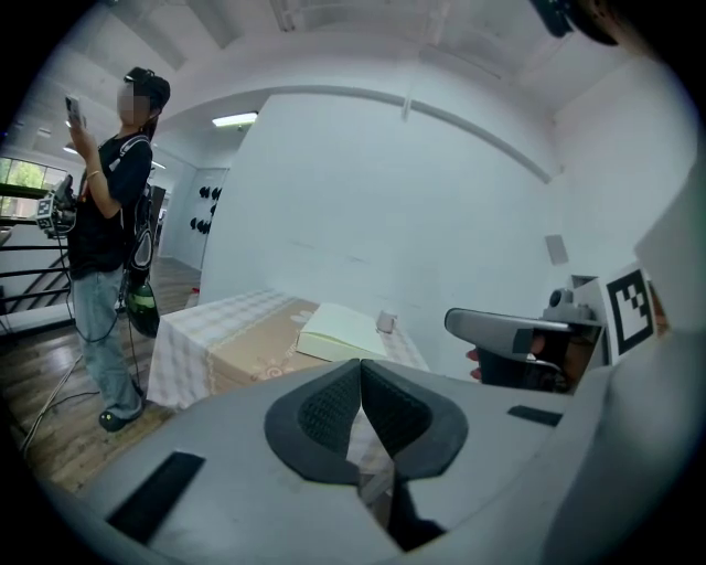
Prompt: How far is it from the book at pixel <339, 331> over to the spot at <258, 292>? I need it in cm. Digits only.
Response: 53.1

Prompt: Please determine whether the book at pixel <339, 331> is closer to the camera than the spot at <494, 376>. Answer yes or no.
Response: No.

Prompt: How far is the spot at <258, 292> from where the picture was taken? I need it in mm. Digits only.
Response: 759

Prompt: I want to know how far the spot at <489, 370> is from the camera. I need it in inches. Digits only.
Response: 5.0

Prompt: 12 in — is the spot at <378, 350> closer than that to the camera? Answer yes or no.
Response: No.

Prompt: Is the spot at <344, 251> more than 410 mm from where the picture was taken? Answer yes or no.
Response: Yes.

